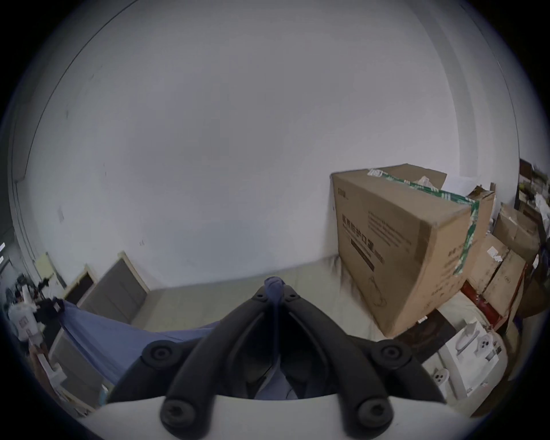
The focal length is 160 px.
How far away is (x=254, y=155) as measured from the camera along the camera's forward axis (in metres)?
0.717

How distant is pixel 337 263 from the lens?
2.887 feet

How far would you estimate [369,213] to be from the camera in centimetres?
49.4

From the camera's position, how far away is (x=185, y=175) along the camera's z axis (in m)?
0.724

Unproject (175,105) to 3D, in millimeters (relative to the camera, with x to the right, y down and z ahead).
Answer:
(-492, -567, 573)

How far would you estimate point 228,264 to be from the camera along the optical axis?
941 millimetres

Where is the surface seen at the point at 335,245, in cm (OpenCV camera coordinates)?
(37.4, 15.5, 94.5)

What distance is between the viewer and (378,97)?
1.946ft

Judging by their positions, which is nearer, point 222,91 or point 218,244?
point 222,91

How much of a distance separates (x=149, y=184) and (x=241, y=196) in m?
0.543

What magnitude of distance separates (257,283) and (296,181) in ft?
2.000

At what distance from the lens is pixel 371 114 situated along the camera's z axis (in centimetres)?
64.0

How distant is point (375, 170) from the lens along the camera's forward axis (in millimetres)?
712

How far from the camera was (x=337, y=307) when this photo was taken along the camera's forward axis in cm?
62.6

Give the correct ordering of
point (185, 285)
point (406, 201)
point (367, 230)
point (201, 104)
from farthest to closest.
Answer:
point (185, 285) → point (201, 104) → point (367, 230) → point (406, 201)

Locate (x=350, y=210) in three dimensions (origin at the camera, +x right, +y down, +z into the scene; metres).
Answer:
(0.330, -0.044, 0.663)

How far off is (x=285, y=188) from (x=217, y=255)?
55.2 centimetres

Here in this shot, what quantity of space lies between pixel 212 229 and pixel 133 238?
62.4 centimetres

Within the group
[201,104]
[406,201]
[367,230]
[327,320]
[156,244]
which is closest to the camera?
[327,320]

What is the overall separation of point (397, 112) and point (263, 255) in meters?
1.174

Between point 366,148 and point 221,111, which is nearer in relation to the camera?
point 221,111

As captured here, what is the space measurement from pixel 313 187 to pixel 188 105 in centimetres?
75.6

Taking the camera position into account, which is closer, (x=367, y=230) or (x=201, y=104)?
(x=367, y=230)
